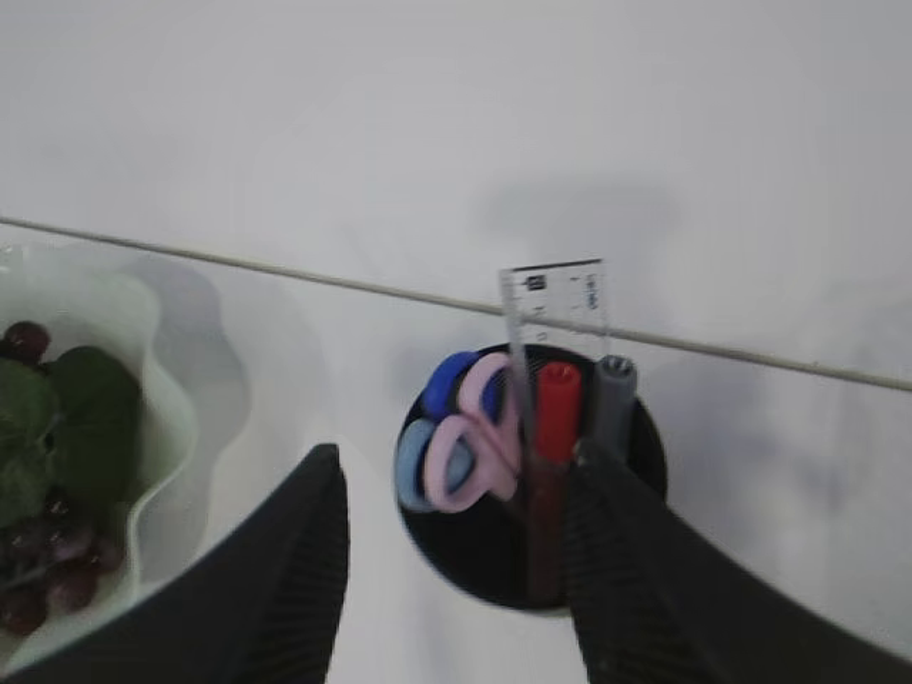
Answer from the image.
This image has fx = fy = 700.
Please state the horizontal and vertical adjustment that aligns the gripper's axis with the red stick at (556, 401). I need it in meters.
You'd move 0.032 m right and 0.035 m down.

